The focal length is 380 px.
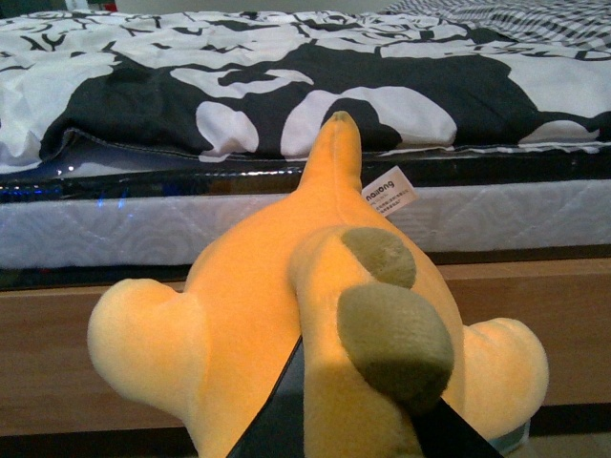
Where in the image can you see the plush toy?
(277,286)

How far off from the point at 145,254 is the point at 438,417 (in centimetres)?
24.6

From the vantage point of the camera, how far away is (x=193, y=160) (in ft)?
0.826

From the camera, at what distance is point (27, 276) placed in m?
0.274

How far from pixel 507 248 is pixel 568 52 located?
7.53 inches

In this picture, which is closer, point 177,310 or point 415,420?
point 415,420

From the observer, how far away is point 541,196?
10.56 inches

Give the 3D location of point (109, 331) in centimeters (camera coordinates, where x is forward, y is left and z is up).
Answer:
(12.4, 6.4, -3.2)

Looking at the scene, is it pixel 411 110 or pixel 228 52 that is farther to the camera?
pixel 228 52

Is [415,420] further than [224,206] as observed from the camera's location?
No

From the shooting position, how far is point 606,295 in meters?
0.299

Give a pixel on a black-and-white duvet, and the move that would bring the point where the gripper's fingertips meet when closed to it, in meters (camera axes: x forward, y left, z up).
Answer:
[459, 95], offset (0.171, -0.103, 0.121)

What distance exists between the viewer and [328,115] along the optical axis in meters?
0.259

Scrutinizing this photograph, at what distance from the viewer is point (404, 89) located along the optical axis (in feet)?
0.905

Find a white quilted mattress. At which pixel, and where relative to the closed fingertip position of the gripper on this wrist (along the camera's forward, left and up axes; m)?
(115, 234), offset (0.160, 0.139, 0.022)

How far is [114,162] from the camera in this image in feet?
0.829

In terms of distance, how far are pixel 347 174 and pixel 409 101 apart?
0.118 meters

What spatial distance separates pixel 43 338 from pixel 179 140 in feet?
0.628

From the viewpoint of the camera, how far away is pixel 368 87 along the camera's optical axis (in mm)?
282

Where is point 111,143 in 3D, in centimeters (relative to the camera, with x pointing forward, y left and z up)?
(24.2, 12.4, 5.7)

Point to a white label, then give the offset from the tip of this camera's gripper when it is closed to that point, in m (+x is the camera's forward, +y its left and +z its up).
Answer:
(389,190), offset (0.130, -0.044, 0.048)
